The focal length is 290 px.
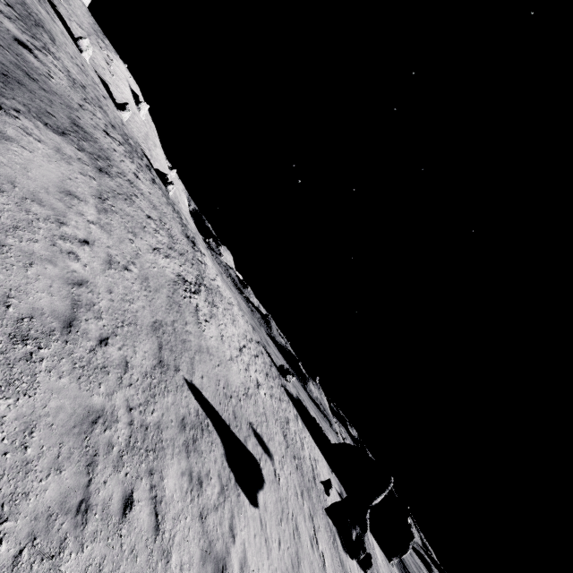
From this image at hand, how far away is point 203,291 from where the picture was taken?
2170 cm

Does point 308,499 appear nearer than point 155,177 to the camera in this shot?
Yes

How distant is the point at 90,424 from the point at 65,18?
6651 cm

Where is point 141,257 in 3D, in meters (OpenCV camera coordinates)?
(-7.12, -1.43, 14.11)

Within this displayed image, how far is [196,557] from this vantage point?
24.6 feet

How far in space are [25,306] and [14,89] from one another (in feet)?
32.6

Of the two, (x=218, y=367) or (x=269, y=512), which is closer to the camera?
(x=269, y=512)

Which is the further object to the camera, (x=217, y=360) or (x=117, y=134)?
(x=117, y=134)

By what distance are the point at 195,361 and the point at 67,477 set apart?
8688mm

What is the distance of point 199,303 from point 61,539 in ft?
48.1

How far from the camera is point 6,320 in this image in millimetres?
5809

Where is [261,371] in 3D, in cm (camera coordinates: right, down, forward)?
(-235, 806, 2730)

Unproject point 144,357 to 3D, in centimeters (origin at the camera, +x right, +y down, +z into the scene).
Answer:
(-495, 248, 998)

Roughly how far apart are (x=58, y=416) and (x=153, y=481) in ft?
10.1

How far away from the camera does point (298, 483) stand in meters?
20.4

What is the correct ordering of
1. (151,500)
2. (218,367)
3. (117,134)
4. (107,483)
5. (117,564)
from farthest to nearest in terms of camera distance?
(117,134) → (218,367) → (151,500) → (107,483) → (117,564)

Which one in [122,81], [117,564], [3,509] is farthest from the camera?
[122,81]

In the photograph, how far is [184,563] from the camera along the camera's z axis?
700 cm

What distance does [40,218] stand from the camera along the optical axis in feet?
27.3

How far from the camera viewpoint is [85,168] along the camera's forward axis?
12.8 m

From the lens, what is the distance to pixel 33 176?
9.06 metres

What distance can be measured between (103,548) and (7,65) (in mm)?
16688

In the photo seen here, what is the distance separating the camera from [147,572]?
592 centimetres
